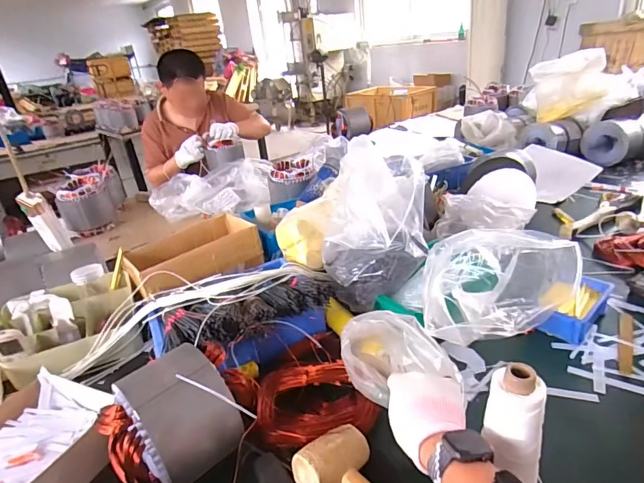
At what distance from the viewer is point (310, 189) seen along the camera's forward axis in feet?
3.928

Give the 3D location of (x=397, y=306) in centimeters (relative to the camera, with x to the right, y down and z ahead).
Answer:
(13.5, 11.6, 74.7)

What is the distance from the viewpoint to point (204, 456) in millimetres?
527

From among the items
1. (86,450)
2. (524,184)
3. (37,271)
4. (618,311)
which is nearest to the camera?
(86,450)

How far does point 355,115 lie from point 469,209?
3.554ft

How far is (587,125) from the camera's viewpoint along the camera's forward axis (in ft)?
5.294

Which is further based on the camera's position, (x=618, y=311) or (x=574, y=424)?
(x=618, y=311)

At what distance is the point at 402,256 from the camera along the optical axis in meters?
0.768

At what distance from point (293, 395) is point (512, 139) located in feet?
4.744

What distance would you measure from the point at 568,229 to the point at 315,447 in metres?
0.851

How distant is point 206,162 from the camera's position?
6.104 feet

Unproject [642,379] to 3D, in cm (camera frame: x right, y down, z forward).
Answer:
(47.3, 20.4, 61.7)

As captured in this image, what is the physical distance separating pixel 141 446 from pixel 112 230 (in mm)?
1126

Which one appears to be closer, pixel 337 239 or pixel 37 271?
pixel 337 239

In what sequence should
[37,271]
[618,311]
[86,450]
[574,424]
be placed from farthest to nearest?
[37,271] > [618,311] > [574,424] > [86,450]

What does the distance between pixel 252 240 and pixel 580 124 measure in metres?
1.419

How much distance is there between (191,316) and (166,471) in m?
0.291

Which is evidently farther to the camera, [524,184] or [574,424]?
[524,184]

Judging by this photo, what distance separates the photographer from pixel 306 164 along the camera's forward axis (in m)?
1.342

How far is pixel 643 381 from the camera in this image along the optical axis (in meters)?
0.614

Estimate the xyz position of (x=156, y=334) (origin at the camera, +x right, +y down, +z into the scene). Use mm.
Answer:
(-295, 166, 746)

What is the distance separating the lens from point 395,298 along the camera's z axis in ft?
2.518

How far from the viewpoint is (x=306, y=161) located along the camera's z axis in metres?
1.338
